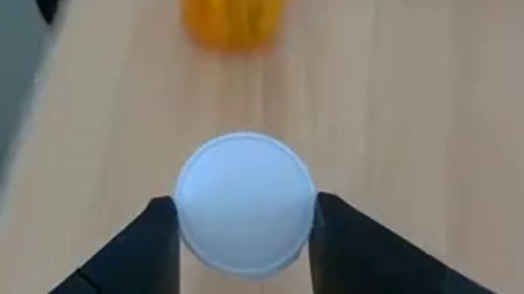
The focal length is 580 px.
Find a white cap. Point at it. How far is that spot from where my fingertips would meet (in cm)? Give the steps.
Where the fingertips would meet: pixel (241, 225), depth ≈ 11.0 cm
White cap: pixel (243, 192), depth ≈ 10.5 cm
Ahead = object depth - fingertip depth = 10.5 - 11.0 = -0.5 cm
Right of the fingertips ≈ 0.0 cm
Down from the fingertips ≈ -0.7 cm
Total distance = √(ahead² + right² + down²) = √((-0.5)² + 0.0² + (-0.7)²) = 0.9 cm
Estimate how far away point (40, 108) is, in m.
0.208
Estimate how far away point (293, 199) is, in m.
0.104
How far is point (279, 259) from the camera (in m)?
0.103
